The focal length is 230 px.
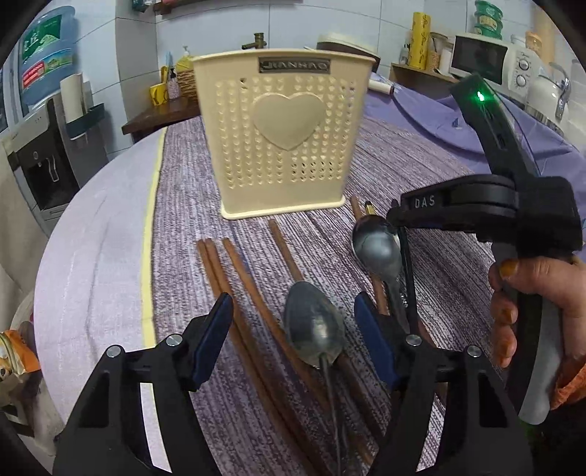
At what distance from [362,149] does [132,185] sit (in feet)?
1.223

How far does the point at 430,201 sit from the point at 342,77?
11.3cm

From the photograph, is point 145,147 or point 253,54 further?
point 145,147

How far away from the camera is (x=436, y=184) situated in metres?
0.101

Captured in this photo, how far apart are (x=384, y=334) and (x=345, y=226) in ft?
0.485

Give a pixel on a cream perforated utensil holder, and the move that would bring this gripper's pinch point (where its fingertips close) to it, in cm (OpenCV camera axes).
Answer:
(284, 141), offset (-0.7, -11.2, 4.1)

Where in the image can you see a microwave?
(487, 59)

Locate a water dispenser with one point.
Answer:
[48,146]

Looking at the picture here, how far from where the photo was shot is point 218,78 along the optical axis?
123mm

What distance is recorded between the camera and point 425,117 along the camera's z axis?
1.962ft

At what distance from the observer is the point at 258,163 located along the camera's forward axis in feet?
0.609

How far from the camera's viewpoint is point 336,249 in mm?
195

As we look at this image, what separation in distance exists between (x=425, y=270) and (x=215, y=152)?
209mm

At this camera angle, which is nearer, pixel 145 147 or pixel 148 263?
pixel 148 263

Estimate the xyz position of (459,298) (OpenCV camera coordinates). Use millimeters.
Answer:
(147, 55, 154)

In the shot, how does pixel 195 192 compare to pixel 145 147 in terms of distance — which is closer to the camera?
pixel 195 192

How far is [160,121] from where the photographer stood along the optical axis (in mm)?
627

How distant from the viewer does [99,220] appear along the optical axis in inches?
8.51

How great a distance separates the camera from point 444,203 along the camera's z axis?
0.096m

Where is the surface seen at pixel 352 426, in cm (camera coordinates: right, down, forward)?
(3.5, 11.2, 9.5)
